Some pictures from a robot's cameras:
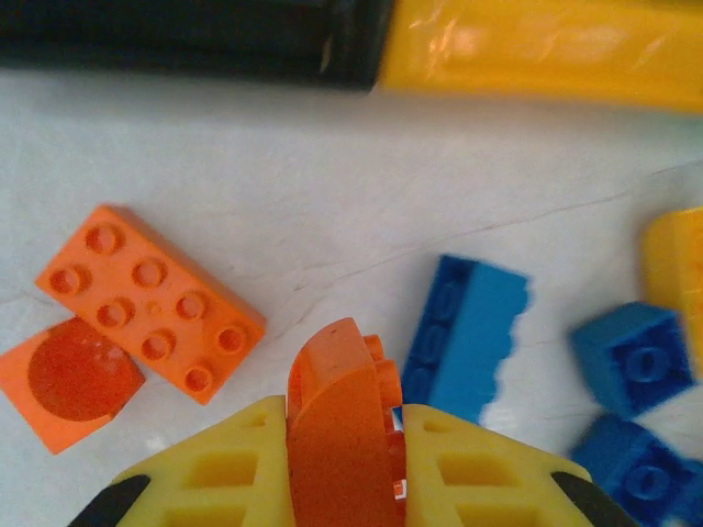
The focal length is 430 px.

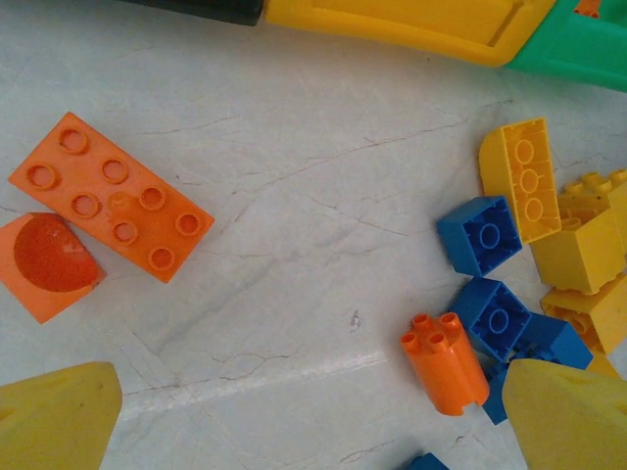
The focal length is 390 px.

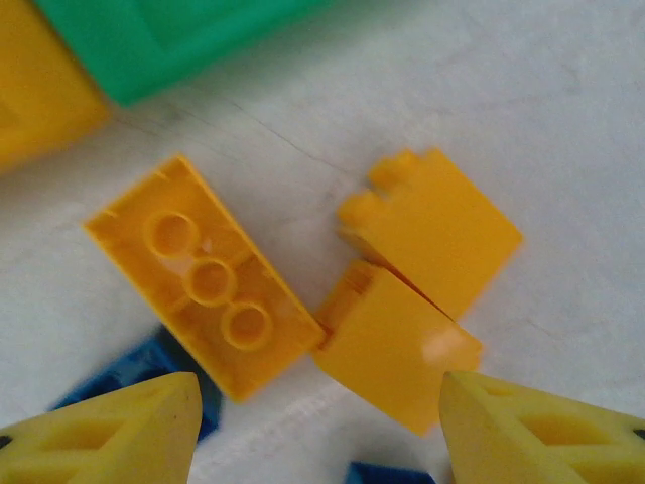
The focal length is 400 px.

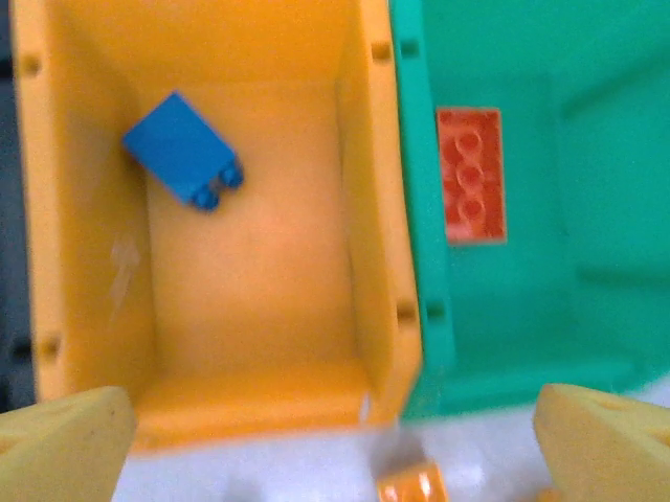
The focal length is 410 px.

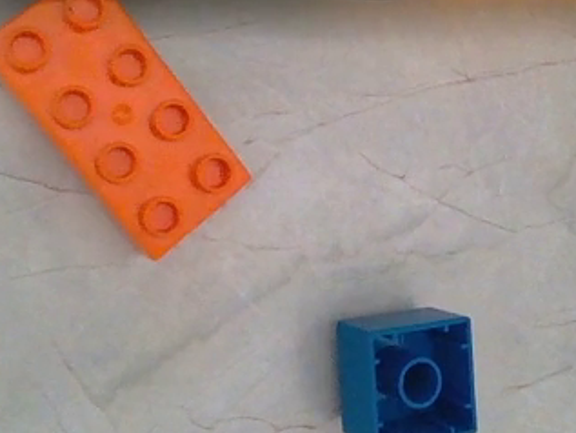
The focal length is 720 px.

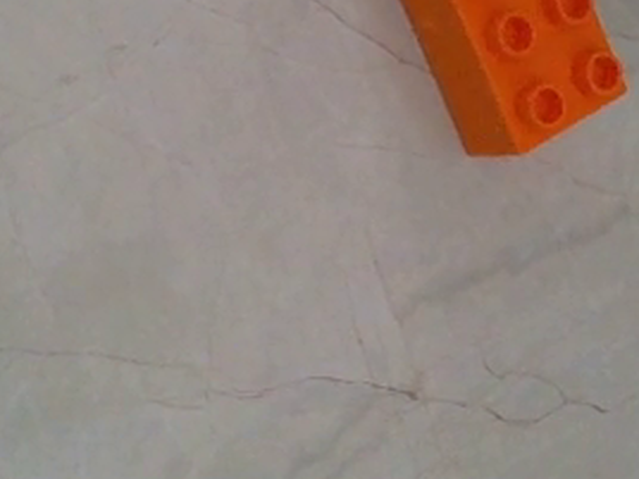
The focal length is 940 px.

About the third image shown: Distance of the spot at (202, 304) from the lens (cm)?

Close to 11 centimetres.

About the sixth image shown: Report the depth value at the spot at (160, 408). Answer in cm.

19 centimetres from the camera.

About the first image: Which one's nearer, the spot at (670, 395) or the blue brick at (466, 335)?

The blue brick at (466, 335) is nearer the lens.

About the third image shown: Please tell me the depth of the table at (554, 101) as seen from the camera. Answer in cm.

Around 15 centimetres.

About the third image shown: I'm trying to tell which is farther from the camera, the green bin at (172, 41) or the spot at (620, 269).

That's the spot at (620, 269).

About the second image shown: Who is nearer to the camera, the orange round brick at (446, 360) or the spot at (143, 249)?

The spot at (143, 249) is nearer.

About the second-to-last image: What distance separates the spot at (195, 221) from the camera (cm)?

It's roughly 17 centimetres from the lens.

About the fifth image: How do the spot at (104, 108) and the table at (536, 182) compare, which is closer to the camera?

The spot at (104, 108) is nearer.

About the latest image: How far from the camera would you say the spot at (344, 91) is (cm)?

It's roughly 20 centimetres from the lens.

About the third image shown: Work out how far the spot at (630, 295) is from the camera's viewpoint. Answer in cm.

Roughly 16 centimetres from the viewpoint.

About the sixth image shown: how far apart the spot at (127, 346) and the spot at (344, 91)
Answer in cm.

Looks like 7 centimetres.

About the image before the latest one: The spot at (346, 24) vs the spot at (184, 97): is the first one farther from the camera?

yes

